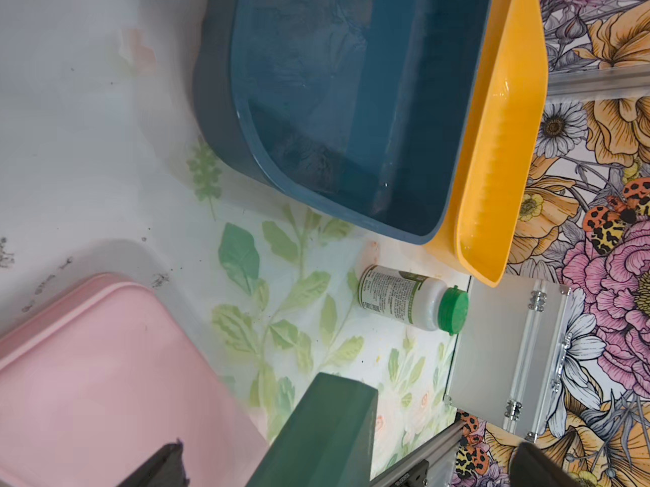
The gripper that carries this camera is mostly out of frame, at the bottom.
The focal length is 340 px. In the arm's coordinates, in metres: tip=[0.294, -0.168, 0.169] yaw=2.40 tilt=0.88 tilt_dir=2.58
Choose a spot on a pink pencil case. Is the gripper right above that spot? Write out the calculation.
Pink pencil case: pixel (96, 383)
Going straight down, the gripper lands at: (159, 322)
Offset right in the picture ≈ -0.032 m
Offset up in the picture ≈ -0.017 m
Picture right, in the arm's axes = (cos(yaw), sin(yaw)) = (cos(2.40), sin(2.40)) = (-0.737, 0.675)
Picture up, in the arm's axes = (-sin(yaw), cos(yaw)) = (-0.675, -0.737)
Move = offset right × picture right + offset up × picture up = -0.032 × (-0.737, 0.675) + (-0.017) × (-0.675, -0.737) = (0.035, -0.009) m
Goal = tip + move = (0.294, -0.168) + (0.035, -0.009) = (0.329, -0.177) m
Distance to move = √(0.035² + (-0.009)²) = 0.036 m
Lined up (within 0.02 m)? 0.036 ≥ 0.02, so no
